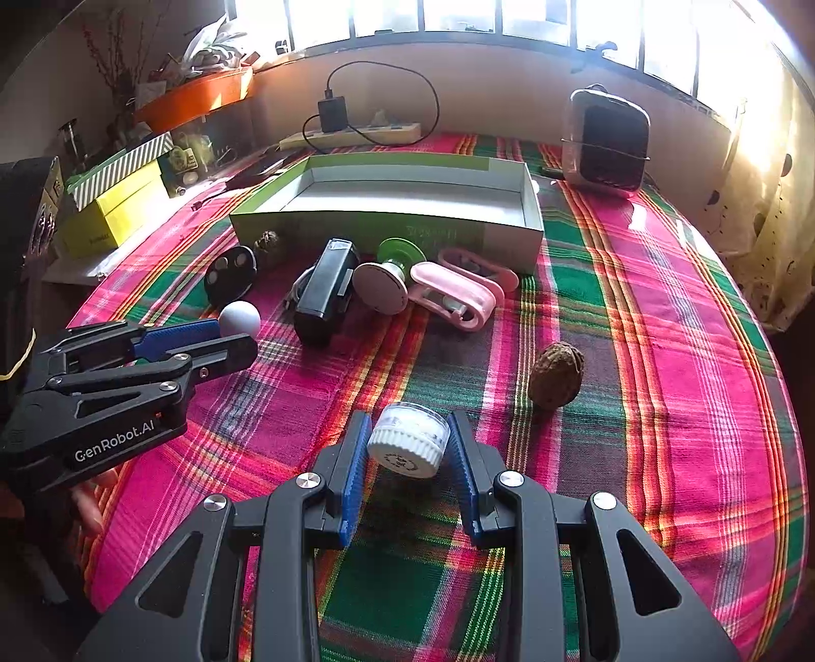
- What distance is the white ball located at (239, 318) from the camera at, in cm?
- 15.7 cm
- What distance is the small white-lidded jar from the camera at, in cm?
- 9.7 cm
- What distance is the cardboard box located at (437, 200) from the camera at, in cm?
- 27.1 cm
- Width across the small white-lidded jar, please. (Unit: cm)
- 2.5 cm
